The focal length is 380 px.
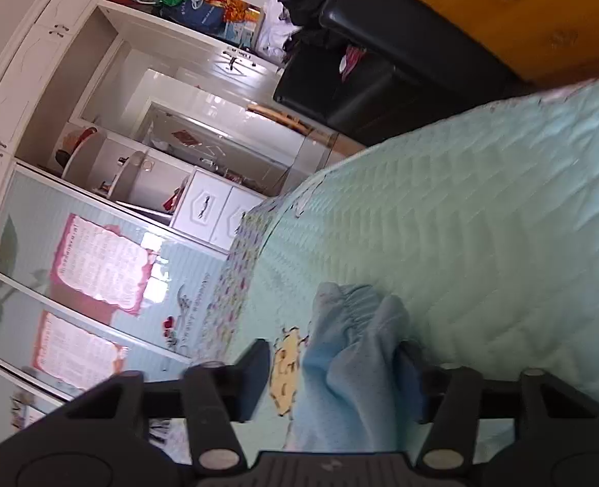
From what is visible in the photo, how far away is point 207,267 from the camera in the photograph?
2266 millimetres

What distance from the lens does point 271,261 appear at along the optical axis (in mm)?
557

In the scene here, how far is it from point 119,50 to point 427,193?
3.273m

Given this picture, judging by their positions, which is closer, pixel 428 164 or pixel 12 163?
pixel 428 164

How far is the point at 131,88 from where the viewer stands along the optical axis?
3.578m

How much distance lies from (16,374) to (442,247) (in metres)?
2.882

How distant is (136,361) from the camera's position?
220.7 cm

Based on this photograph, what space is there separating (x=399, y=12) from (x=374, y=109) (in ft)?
1.271

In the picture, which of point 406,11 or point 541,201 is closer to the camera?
point 541,201

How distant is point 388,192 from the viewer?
0.886ft

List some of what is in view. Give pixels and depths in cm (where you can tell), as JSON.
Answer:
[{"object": "blue cuff", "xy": [353, 334]}, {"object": "black ottoman", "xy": [358, 78], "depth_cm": 111.7}]

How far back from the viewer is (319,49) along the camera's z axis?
1355mm

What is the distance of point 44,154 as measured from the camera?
7.545 feet

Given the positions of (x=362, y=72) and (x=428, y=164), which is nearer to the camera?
(x=428, y=164)

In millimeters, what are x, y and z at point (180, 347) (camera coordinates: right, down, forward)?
(-756, 641, 2256)

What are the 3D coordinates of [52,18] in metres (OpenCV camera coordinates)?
(-1.736, -1.550, 1.878)

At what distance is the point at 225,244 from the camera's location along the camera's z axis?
7.466 feet

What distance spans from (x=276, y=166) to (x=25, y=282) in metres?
3.043
